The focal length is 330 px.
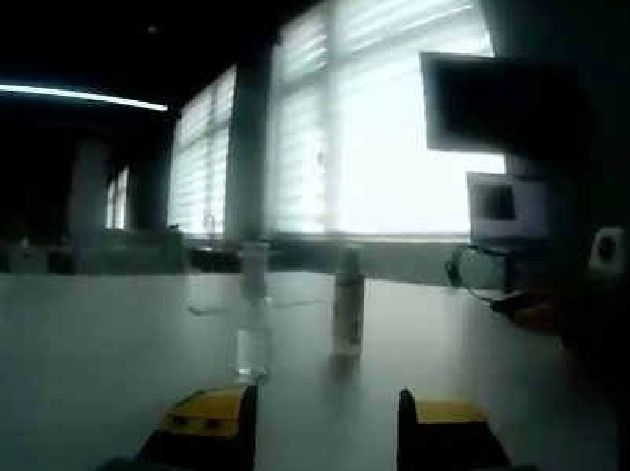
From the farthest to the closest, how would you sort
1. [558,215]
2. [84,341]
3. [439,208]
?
[439,208] → [558,215] → [84,341]

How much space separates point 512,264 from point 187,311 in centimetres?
103.5

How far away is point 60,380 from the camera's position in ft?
0.659

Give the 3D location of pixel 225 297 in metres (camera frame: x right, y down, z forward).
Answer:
(-0.199, 0.137, 0.717)

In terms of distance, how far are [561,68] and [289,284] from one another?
4.251 feet

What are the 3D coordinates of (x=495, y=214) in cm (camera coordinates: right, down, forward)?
(59.4, -7.4, 98.3)

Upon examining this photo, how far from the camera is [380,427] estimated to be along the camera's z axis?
194mm

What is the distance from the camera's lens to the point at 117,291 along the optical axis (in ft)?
2.256

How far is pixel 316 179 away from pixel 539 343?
1.892m

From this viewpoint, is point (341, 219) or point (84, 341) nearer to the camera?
point (84, 341)

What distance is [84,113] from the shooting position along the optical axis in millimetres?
3482

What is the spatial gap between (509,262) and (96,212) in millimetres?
5020

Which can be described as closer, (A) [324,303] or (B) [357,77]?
(A) [324,303]

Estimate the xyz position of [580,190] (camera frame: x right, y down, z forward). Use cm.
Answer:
(94.2, -16.9, 90.0)

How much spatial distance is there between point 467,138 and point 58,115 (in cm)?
471.4

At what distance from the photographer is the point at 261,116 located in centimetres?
266.6

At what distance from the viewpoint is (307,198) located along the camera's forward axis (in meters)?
2.210

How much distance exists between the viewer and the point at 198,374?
0.899 feet

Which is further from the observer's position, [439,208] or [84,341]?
[439,208]

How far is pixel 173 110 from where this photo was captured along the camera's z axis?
13.476ft

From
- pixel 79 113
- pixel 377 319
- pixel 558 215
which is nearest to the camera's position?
pixel 377 319

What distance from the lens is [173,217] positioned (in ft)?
13.055

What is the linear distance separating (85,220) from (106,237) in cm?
395.0
